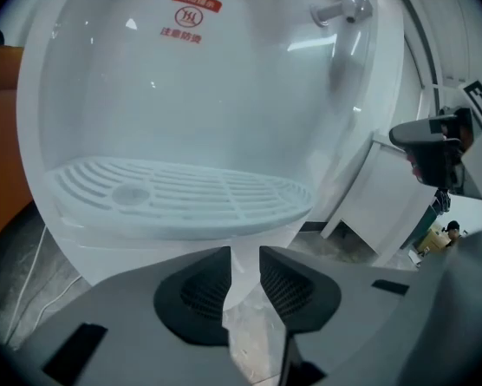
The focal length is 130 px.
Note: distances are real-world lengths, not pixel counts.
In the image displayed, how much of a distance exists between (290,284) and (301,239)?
956 mm

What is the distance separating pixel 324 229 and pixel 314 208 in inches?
12.85

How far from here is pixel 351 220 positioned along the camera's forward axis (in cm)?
76.9

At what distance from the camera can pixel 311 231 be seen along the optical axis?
0.978 meters

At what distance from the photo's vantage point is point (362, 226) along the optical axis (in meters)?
0.685

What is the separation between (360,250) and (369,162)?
2.703 ft

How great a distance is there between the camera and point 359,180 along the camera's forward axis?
2.278 feet

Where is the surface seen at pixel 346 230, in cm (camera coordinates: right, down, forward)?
(107.9, 40.7, 110.1)

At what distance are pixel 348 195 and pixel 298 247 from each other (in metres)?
0.530

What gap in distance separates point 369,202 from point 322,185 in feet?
1.241

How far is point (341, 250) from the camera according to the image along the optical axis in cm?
84.8

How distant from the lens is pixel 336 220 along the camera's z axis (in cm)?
87.8

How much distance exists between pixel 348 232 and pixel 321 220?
0.536 metres

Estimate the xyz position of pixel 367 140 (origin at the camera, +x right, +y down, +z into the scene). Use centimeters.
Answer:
(78.4, -31.4, 56.9)

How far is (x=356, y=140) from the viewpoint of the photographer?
54.9cm

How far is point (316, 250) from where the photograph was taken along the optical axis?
81.2 cm

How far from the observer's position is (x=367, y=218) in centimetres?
65.2

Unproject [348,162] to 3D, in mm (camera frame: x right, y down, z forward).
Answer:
(663, -179, 642)
